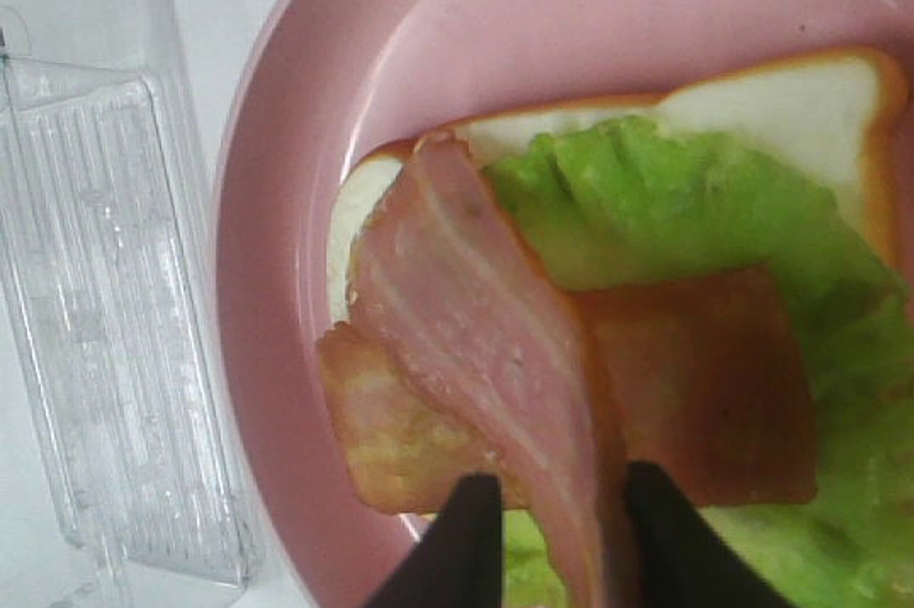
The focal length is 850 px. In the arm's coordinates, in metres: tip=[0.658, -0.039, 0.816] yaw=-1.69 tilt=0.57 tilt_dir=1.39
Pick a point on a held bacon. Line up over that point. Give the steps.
Held bacon: at (495, 343)
Where the gripper would land: (656, 427)
Gap right in the image ≈ -0.015 m
Gap up in the image ≈ 0.022 m
Image right, in the arm's axes = (cos(yaw), sin(yaw)) = (cos(-1.69), sin(-1.69)) = (-0.119, -0.993)
Image up, in the arm's axes = (-sin(yaw), cos(yaw)) = (0.993, -0.119)
Move = gap right × image right + gap up × image up = -0.015 × (-0.119, -0.993) + 0.022 × (0.993, -0.119) = (0.024, 0.012) m
Target = tip + move = (0.658, -0.039) + (0.024, 0.012) = (0.682, -0.027) m
Length of the move = √(0.024² + 0.012²) = 0.027 m
Lined up to begin with (within 0.02 m)? 0.027 ≥ 0.02, so no
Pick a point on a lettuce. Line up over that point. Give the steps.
Lettuce: at (714, 223)
Where the gripper would land: (656, 427)
Gap right in the image ≈ 0.004 m
Gap up in the image ≈ 0.037 m
Image right, in the arm's axes = (cos(yaw), sin(yaw)) = (cos(-1.69), sin(-1.69)) = (-0.119, -0.993)
Image up, in the arm's axes = (-sin(yaw), cos(yaw)) = (0.993, -0.119)
Move = gap right × image right + gap up × image up = 0.004 × (-0.119, -0.993) + 0.037 × (0.993, -0.119) = (0.036, -0.008) m
Target = tip + move = (0.658, -0.039) + (0.036, -0.008) = (0.694, -0.047) m
Length of the move = √(0.036² + (-0.008)²) = 0.037 m
Lined up to begin with (within 0.02 m)? 0.037 ≥ 0.02, so no
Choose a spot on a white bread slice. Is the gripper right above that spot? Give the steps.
White bread slice: at (773, 104)
Where the gripper would land: (656, 427)
Gap right in the image ≈ 0.009 m
Gap up in the image ≈ 0.056 m
Image right, in the arm's axes = (cos(yaw), sin(yaw)) = (cos(-1.69), sin(-1.69)) = (-0.119, -0.993)
Image up, in the arm's axes = (-sin(yaw), cos(yaw)) = (0.993, -0.119)
Move = gap right × image right + gap up × image up = 0.009 × (-0.119, -0.993) + 0.056 × (0.993, -0.119) = (0.055, -0.016) m
Target = tip + move = (0.658, -0.039) + (0.055, -0.016) = (0.713, -0.055) m
Length of the move = √(0.055² + (-0.016)²) = 0.057 m
Lined up (within 0.02 m)? 0.057 ≥ 0.02, so no
